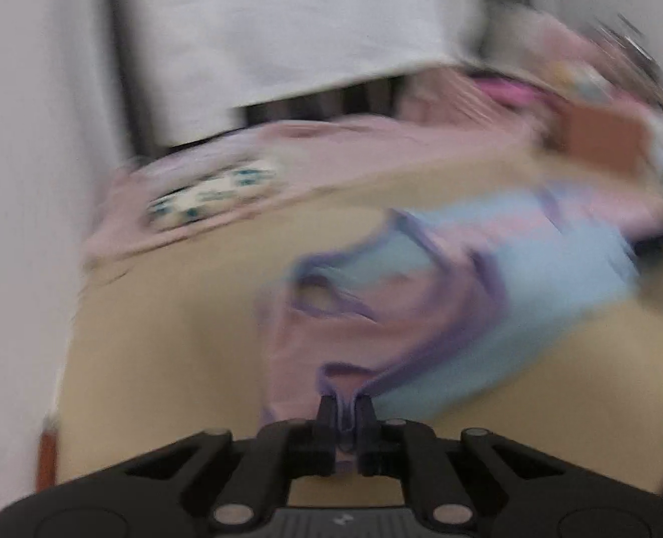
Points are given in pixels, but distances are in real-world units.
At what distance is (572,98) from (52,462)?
35.46 inches

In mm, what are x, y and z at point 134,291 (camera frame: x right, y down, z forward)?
(-198, 17, 339)

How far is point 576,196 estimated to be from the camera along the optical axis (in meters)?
0.435

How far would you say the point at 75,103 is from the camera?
48.6 centimetres

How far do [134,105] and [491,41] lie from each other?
89.6cm

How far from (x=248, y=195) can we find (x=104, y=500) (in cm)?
43.0

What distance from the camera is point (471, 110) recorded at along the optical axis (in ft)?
2.499

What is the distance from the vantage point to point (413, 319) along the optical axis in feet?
0.737

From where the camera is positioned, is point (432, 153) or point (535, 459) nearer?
point (535, 459)

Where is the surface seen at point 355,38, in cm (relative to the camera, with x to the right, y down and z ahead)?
(4.5, -48.8, 67.8)

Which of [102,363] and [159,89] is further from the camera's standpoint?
[159,89]

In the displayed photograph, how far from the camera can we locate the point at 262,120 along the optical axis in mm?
741

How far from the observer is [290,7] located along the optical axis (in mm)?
607

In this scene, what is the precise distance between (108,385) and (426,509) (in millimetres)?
247

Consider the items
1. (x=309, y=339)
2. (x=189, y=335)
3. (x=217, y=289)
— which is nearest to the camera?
(x=309, y=339)

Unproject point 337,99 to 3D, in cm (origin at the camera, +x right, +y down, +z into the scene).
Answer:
(1.1, -39.3, 80.5)

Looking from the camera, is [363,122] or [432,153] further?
[363,122]

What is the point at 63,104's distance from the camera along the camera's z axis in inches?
16.30

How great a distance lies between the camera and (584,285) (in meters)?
0.242

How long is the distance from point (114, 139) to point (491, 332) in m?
0.812

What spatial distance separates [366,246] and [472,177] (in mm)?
290

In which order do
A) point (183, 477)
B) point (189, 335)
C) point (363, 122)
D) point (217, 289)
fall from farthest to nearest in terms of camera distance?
1. point (363, 122)
2. point (217, 289)
3. point (189, 335)
4. point (183, 477)

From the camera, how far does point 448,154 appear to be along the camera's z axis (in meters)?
0.620
